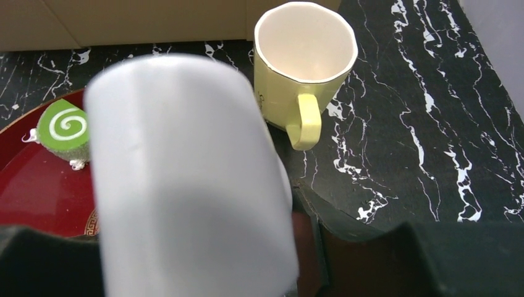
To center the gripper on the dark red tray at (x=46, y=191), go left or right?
Left.
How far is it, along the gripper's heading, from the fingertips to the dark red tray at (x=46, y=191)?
Approximately 0.058 meters.
